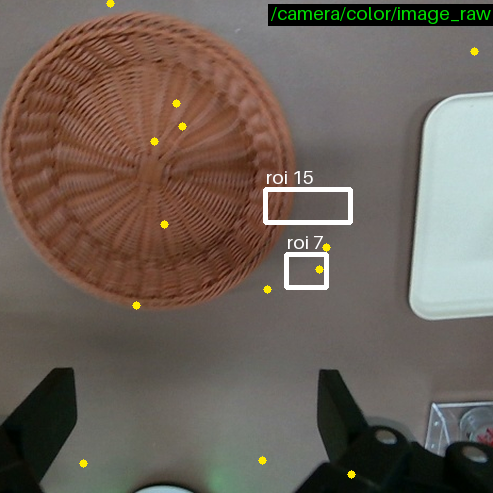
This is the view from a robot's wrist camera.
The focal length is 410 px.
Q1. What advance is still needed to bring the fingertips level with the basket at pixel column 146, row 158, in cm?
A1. 30.3 centimeters

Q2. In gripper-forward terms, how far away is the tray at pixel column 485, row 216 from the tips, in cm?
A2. 31.7 centimeters

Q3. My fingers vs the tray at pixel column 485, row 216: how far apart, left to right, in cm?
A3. 30.7 centimeters to the right

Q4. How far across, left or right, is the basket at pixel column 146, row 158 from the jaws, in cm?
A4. 7.7 centimeters to the left

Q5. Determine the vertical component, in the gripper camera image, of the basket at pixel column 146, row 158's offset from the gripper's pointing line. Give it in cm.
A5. 9.5 centimeters up

